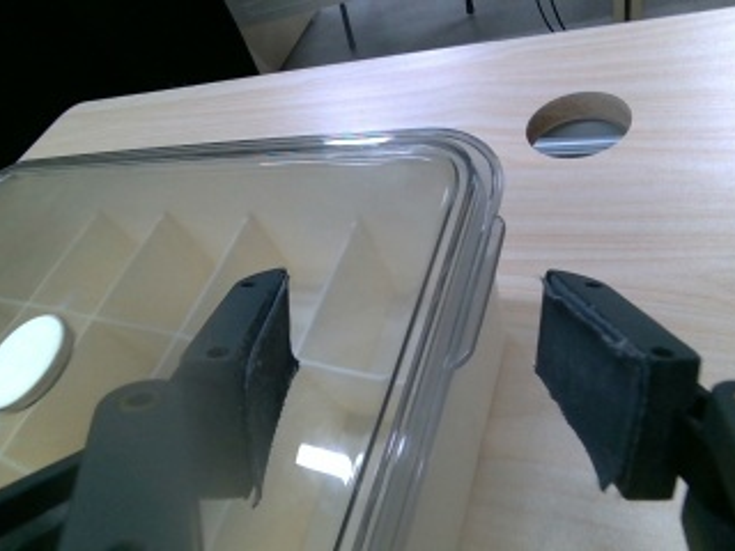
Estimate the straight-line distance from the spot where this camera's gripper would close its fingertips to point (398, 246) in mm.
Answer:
88

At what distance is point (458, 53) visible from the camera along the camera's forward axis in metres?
0.326

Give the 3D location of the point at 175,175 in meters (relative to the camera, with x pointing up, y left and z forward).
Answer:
(0.044, 0.085, 0.222)

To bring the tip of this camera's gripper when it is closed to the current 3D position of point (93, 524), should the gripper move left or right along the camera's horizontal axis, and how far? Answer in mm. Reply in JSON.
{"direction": "left", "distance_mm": 35}

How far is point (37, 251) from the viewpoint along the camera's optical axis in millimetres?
285

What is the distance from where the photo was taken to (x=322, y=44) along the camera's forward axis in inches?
72.22

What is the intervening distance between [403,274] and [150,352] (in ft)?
0.358

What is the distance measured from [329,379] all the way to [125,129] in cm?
40.0

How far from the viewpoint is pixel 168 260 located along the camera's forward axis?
0.251 m

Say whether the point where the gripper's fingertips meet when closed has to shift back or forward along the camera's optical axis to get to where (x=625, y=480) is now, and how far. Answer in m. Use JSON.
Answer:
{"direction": "back", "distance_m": 0.038}

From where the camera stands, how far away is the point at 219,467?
7.3 centimetres

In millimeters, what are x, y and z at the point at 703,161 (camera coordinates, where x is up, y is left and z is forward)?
(49, -143, 210)

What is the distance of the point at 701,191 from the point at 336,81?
25.2 cm

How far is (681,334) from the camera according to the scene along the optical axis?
0.174m

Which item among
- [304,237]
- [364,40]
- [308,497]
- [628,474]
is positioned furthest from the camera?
[364,40]

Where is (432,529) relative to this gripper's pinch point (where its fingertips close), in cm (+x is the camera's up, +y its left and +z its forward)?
(-6.2, -0.8, 2.2)

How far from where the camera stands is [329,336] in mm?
179

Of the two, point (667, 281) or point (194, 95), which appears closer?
point (667, 281)

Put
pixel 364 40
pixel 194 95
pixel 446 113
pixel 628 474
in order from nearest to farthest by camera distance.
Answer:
pixel 628 474 < pixel 446 113 < pixel 194 95 < pixel 364 40

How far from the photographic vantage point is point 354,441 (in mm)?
191

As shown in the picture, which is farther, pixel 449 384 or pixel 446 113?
pixel 446 113

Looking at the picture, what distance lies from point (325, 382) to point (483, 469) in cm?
6.3

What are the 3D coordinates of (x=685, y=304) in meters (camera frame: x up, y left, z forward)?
(-0.010, -0.116, 0.180)

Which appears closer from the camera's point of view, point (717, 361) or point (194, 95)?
point (717, 361)

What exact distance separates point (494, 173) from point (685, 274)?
0.100m

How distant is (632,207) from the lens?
0.690 ft

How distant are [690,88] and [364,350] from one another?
0.200m
